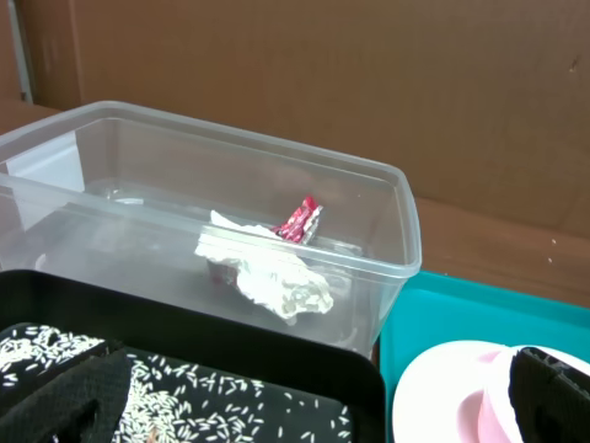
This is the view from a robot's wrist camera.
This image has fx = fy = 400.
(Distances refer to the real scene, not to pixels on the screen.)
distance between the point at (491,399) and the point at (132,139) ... 39.5 centimetres.
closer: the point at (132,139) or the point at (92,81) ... The point at (132,139).
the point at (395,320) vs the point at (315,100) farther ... The point at (315,100).
